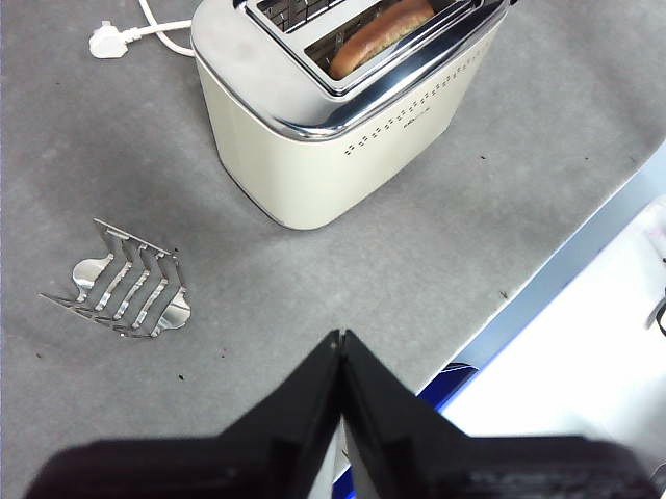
will need to grip the white plug located at column 107, row 41, how wide is it
I need it in centimeters.
Answer:
about 3.9 centimeters
Measure the straight-line distance from the toaster located at column 308, row 140 to the white plug located at column 107, row 41. I need it in centimeters.
Answer:
about 34.5 centimeters
